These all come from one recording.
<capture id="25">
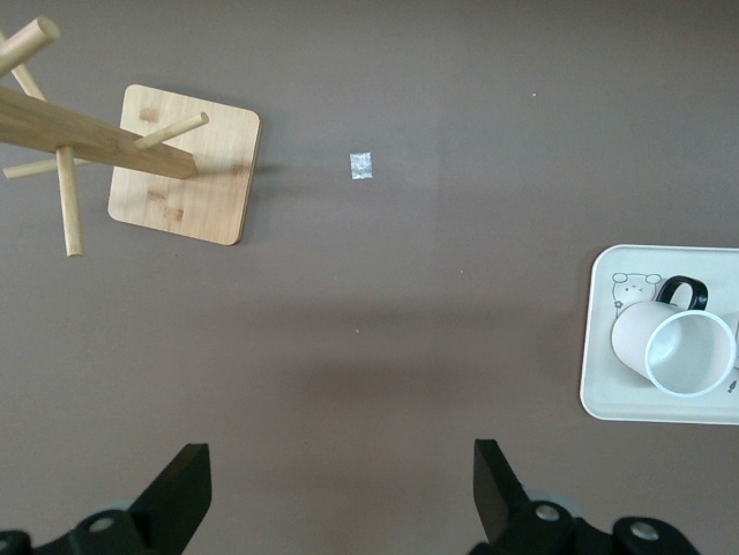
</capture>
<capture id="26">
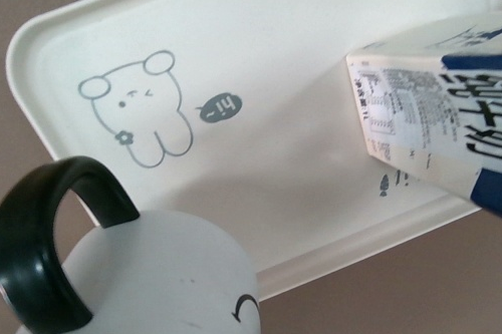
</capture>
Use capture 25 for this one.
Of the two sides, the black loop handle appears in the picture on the right.
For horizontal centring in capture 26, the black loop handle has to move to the right.
